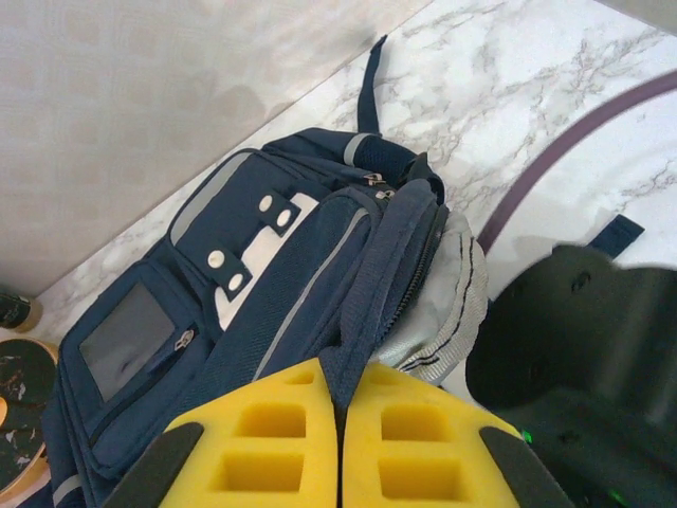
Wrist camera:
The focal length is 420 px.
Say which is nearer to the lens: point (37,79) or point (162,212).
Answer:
point (37,79)
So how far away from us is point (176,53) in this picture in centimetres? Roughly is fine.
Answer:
39 centimetres
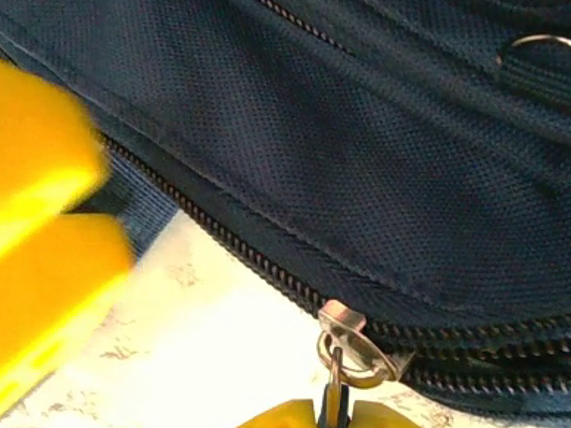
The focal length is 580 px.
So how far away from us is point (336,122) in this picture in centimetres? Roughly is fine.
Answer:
13 centimetres
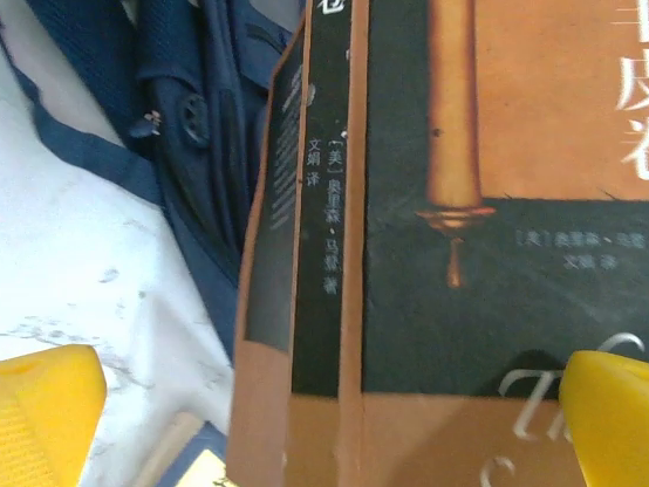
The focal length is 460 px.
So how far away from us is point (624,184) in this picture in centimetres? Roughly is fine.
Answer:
10 centimetres
